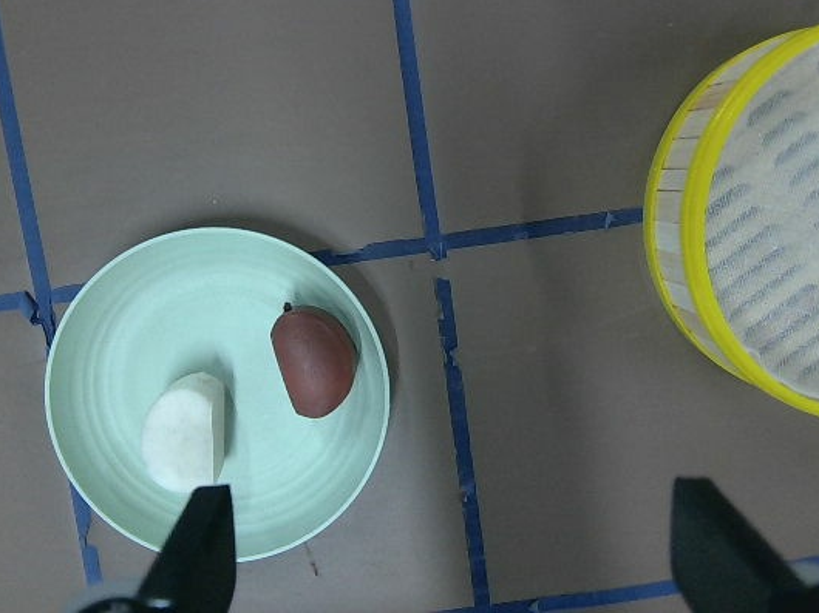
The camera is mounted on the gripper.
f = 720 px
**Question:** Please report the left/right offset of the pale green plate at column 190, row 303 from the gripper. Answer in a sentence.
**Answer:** It's 13.7 cm to the left.

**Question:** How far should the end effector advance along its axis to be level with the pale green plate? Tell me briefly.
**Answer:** Still 27.7 cm.

